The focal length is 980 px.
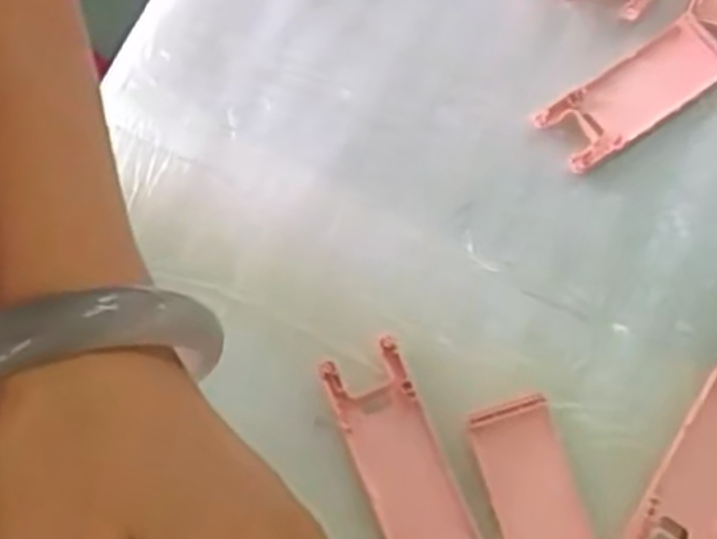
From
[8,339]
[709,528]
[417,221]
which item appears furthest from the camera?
[417,221]

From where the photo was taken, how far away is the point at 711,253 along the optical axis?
0.47 meters

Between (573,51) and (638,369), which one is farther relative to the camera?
(573,51)

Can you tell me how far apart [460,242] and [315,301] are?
7.6 centimetres

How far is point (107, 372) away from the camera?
231mm

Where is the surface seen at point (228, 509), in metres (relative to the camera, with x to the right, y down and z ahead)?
(-0.029, 0.053, 0.222)

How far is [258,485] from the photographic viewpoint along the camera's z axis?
0.771 feet

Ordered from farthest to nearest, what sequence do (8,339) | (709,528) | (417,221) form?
(417,221) > (709,528) > (8,339)

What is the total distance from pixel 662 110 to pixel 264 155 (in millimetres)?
204

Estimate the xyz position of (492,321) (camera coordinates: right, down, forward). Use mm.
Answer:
(63, 25, 467)

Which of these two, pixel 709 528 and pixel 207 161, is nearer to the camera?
pixel 709 528

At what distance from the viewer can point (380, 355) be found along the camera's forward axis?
461 millimetres

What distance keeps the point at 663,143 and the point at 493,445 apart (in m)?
0.18

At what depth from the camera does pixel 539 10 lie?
0.51 meters

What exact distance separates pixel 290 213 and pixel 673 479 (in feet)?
0.71

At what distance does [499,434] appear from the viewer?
17.55 inches

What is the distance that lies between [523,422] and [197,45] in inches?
10.03

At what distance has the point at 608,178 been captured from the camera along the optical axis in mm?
486

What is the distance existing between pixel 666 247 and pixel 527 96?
0.337ft

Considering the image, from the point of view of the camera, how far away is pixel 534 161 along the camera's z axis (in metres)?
0.49

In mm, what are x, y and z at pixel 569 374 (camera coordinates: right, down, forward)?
(98, 49, 458)

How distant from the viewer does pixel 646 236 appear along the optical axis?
0.48 m

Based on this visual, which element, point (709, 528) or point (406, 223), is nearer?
point (709, 528)
